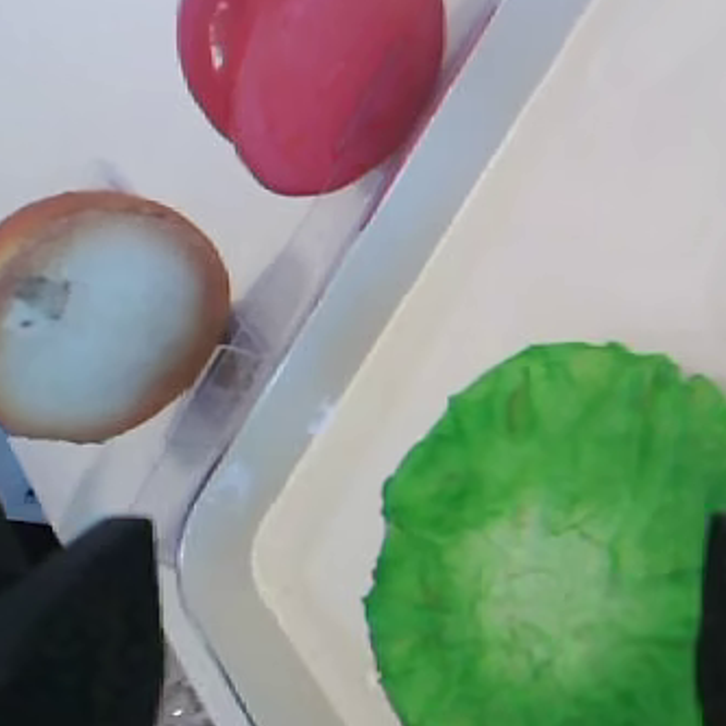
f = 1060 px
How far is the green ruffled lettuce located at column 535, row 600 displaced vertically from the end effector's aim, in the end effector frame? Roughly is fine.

It's 9 centimetres down.

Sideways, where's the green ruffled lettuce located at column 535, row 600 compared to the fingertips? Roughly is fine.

3 centimetres right, more or less.

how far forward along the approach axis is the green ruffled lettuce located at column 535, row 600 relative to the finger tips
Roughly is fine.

Something like 13 centimetres.

